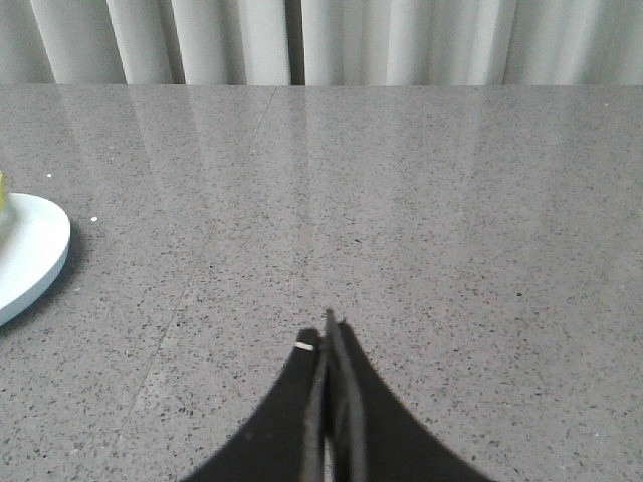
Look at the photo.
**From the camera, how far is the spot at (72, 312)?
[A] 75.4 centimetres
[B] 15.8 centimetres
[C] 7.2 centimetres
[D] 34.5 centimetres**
D

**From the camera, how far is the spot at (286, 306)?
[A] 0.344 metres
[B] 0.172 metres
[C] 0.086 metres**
A

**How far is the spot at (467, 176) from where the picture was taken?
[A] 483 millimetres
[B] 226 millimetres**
A

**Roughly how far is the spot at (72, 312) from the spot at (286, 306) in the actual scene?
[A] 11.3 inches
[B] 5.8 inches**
B

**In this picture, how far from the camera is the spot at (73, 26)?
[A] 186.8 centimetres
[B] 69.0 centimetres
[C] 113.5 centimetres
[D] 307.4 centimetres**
B

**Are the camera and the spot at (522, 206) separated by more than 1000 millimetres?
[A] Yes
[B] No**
B

